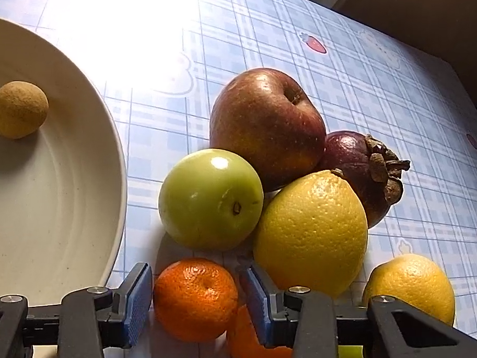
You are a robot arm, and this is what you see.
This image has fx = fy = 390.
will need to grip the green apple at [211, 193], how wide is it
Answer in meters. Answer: 0.046
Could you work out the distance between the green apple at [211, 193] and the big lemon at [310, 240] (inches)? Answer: 1.9
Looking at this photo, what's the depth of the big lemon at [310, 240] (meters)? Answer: 0.164
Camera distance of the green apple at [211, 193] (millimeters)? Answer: 160
